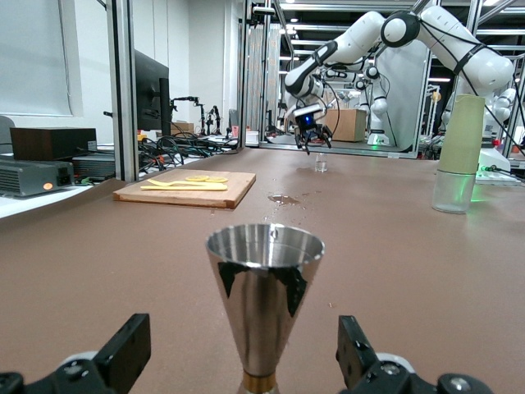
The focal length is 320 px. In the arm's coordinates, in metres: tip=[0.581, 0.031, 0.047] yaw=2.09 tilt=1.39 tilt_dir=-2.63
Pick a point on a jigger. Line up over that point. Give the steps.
Jigger: pixel (261, 304)
Going straight down, the gripper lands at: (245, 320)
Gap right in the picture ≈ 0.007 m
Gap up in the picture ≈ -0.042 m, ignoring height (the point only appears above the landing spot because of the viewpoint)
Picture right, in the arm's axes = (cos(yaw), sin(yaw)) = (cos(2.09), sin(2.09)) = (-0.496, 0.868)
Picture up, in the arm's axes = (-sin(yaw), cos(yaw)) = (-0.868, -0.496)
Move = gap right · picture right + gap up · picture up = 0.007 · (-0.496, 0.868) + (-0.042) · (-0.868, -0.496) = (0.033, 0.027) m
New position = tip + move = (0.581, 0.031) + (0.033, 0.027) = (0.614, 0.058) m
Length of the move = √(0.033² + 0.027²) = 0.043 m
Lined up before moving (within 0.02 m)? 0.043 ≥ 0.02, so no
